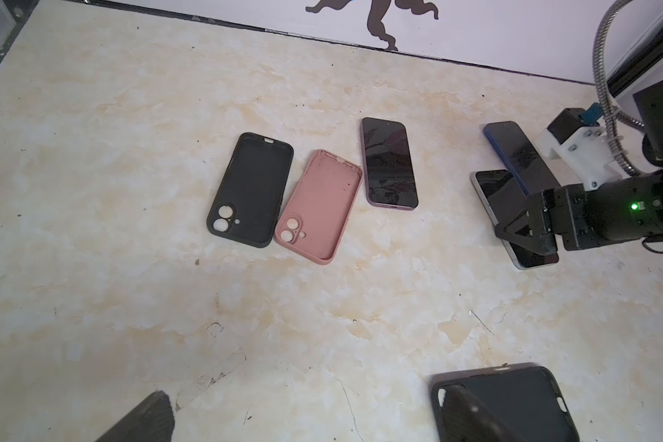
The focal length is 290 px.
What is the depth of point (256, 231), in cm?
32.7
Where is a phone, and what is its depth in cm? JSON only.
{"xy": [387, 159], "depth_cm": 40.9}
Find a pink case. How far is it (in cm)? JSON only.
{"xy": [321, 199], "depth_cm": 36.7}
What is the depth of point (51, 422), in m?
0.227
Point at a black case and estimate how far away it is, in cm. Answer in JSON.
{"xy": [253, 183], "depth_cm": 35.5}
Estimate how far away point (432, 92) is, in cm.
51.4
